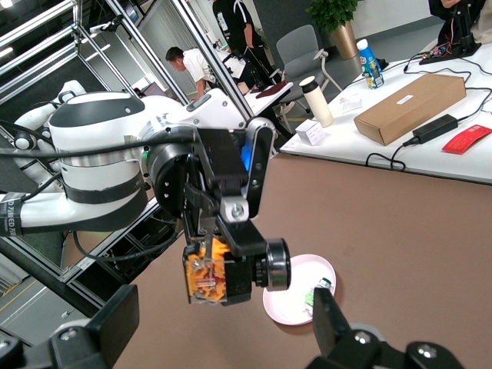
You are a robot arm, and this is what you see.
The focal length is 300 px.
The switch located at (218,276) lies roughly seventy-six millimetres from the fingertips.
